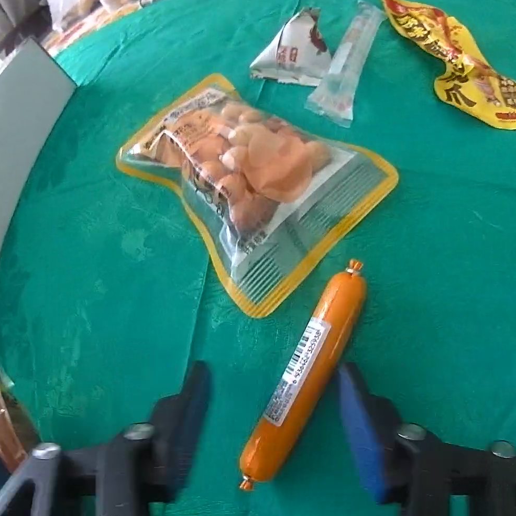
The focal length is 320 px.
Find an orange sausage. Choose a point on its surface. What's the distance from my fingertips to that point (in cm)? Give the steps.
Where the fingertips would meet: pixel (273, 375), depth ≈ 12.9 cm
Orange sausage: pixel (307, 375), depth ≈ 11.5 cm
Forward = object depth - fingertip depth = 11.5 - 12.9 = -1.4 cm
Right of the fingertips ≈ 1.2 cm
Down from the fingertips ≈ -0.4 cm
Distance = √(forward² + right² + down²) = √((-1.4)² + 1.2² + (-0.4)²) = 1.9 cm
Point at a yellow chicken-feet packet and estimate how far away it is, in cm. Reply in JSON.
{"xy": [470, 61], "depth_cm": 13.6}
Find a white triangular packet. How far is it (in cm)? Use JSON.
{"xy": [292, 50], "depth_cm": 16.3}
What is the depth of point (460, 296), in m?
0.121
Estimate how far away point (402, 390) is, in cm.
11.7
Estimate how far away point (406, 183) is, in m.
0.142
